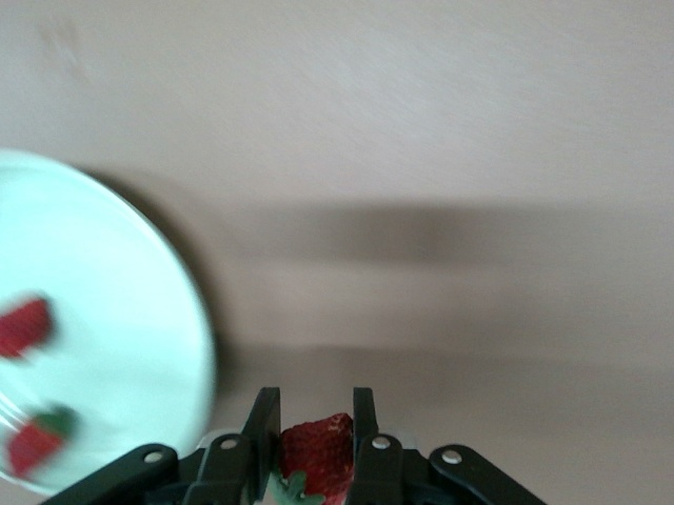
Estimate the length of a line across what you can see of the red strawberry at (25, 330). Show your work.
Actual size ≈ 2.7 cm
Endpoints: (25, 302), (25, 349)
Size in pixels = 349 - 302 = 47 px
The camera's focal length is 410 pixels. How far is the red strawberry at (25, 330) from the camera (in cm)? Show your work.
Depth = focal length × actual size / size in pixels = 410 × 2.7 / 47 = 23.6 cm
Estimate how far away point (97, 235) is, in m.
0.223
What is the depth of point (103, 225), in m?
0.220
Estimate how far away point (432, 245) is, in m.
0.199
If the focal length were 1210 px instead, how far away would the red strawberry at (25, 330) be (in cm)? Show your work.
Depth = focal length × actual size / size in pixels = 1210 × 2.7 / 47 = 69.5 cm
